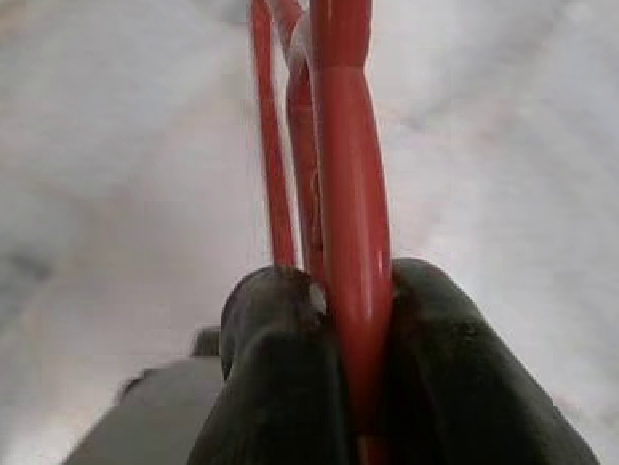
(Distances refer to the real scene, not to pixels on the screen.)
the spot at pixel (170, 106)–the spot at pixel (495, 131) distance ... 32 centimetres
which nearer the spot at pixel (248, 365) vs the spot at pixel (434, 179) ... the spot at pixel (248, 365)
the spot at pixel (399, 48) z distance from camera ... 66 centimetres
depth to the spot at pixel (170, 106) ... 63 centimetres
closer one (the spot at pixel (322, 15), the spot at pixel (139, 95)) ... the spot at pixel (322, 15)
